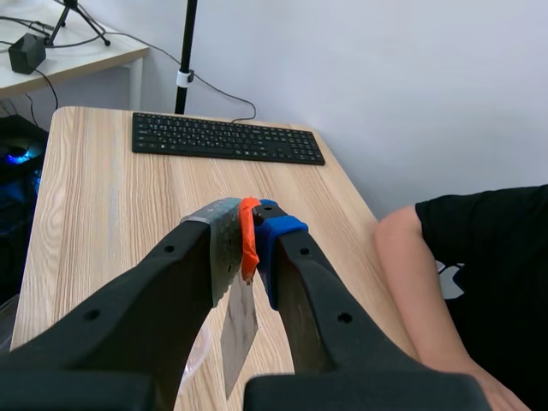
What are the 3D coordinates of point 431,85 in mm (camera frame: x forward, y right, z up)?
(703, 321, 250)

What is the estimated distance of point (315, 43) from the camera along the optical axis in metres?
0.764

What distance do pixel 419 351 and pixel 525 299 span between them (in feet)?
0.557

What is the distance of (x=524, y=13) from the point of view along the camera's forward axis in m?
0.580

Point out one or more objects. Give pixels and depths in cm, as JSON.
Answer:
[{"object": "orange-red clip", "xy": [249, 235], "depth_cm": 11.1}]

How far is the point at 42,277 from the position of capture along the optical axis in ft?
1.355

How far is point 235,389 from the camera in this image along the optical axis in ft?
1.274

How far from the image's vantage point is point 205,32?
866mm

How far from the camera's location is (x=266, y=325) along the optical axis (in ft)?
1.502

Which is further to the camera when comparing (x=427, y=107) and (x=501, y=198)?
(x=427, y=107)

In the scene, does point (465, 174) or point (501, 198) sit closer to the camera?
point (501, 198)

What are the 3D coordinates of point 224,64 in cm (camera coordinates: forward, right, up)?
(89.6, -14.6, 37.3)

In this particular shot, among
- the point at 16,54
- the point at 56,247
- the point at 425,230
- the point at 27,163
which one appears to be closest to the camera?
the point at 56,247

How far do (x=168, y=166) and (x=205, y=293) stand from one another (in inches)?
22.13

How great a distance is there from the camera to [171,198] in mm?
574

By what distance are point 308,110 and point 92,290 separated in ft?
2.120

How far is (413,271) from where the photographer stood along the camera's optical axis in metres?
0.536

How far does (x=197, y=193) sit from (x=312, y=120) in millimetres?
410
